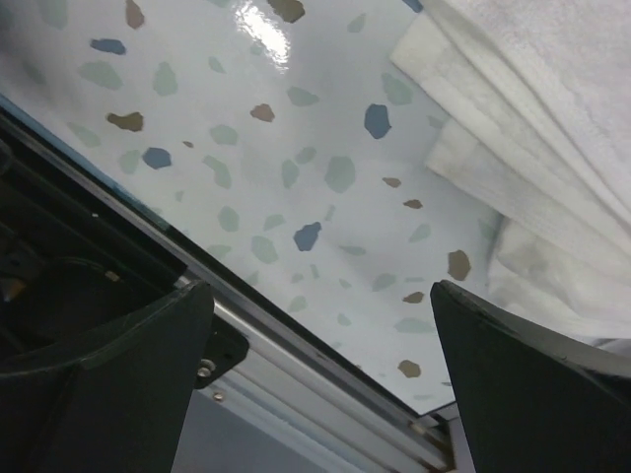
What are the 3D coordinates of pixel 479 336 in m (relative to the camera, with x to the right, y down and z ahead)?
(0.043, 0.026, 0.106)

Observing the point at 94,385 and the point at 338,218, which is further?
the point at 338,218

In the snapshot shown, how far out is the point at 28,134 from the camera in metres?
0.216

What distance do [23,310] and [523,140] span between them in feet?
0.797

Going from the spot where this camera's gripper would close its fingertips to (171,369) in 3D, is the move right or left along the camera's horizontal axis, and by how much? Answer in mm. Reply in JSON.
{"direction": "left", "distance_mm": 43}

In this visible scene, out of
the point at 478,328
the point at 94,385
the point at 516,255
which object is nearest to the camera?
the point at 94,385

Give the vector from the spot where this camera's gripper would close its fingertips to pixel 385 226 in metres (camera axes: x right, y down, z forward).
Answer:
(0.034, -0.027, 0.057)

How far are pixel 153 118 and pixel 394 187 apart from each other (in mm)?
124

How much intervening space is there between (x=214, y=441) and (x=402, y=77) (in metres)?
0.331

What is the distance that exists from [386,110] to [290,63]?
47 millimetres

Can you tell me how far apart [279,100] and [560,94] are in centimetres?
11.3

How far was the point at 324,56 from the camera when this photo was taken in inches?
6.47

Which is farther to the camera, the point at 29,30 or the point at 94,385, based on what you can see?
the point at 29,30

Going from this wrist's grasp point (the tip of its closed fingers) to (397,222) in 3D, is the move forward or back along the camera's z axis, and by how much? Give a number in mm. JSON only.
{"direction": "forward", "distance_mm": 55}

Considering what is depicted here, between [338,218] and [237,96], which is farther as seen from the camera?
[338,218]

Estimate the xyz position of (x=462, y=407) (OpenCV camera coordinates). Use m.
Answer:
(0.043, 0.051, 0.119)

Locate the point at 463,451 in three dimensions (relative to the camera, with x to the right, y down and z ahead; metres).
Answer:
(0.116, 0.173, 0.318)

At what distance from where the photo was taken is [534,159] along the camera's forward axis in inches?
6.20

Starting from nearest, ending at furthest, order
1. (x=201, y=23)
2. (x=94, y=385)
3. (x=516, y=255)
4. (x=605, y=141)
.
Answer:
(x=94, y=385)
(x=605, y=141)
(x=201, y=23)
(x=516, y=255)

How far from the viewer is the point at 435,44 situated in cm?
15.2

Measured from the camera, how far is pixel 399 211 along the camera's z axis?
7.90 inches

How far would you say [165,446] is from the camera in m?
0.109

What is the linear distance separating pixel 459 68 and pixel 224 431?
32.1cm

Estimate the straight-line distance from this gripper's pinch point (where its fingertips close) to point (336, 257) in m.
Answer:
0.074

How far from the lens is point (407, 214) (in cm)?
20.1

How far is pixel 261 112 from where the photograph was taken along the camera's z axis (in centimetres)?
18.1

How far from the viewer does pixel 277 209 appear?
8.25 inches
